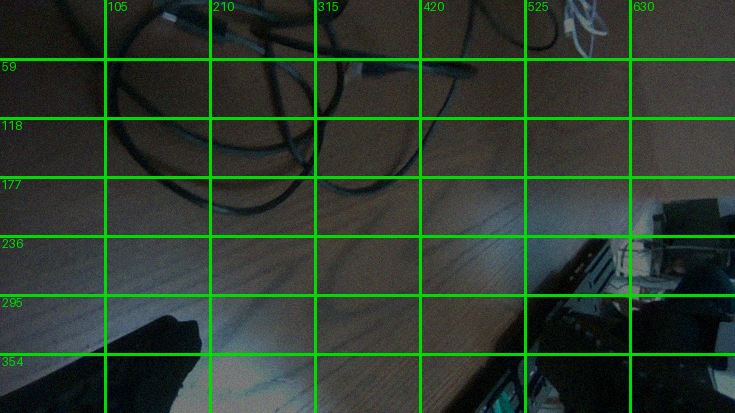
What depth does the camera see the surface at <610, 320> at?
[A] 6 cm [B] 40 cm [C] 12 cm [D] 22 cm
[B]
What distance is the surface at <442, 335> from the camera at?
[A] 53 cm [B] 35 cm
[B]
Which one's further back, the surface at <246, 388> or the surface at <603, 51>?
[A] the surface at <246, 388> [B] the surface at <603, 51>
[B]
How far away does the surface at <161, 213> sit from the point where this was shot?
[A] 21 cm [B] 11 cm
[A]
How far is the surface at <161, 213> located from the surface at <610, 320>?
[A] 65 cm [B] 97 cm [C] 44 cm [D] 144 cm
[C]
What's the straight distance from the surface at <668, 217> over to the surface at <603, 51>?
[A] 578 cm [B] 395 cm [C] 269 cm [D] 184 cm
[B]
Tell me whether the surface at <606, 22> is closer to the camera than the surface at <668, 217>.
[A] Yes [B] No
[A]
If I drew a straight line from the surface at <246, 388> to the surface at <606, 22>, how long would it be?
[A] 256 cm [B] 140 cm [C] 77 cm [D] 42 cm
[C]
